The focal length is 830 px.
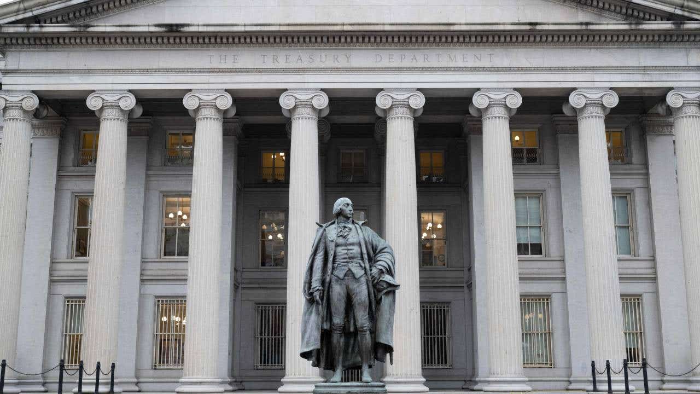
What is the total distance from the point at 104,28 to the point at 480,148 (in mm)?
14806

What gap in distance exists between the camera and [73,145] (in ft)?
110

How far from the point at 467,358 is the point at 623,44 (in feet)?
45.4

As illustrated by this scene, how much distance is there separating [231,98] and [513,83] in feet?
32.9

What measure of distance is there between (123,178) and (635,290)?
777 inches

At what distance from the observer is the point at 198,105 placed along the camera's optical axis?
2948cm

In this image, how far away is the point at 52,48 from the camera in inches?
1172

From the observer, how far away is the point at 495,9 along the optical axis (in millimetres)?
30328

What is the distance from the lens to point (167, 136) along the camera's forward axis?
111 feet

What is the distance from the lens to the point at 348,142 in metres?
37.3

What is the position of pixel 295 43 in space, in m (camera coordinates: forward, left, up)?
(29.72, 1.97, 5.49)

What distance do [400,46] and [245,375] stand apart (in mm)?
14895

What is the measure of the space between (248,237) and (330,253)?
75.4ft

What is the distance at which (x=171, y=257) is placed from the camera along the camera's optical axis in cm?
3262

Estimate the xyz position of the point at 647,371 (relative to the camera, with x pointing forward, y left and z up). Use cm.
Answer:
(3156, -1132, -662)

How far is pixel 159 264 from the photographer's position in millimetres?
32531

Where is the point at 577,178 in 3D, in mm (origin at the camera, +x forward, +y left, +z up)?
(33031, -9038, 729)

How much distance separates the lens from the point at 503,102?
2933 centimetres
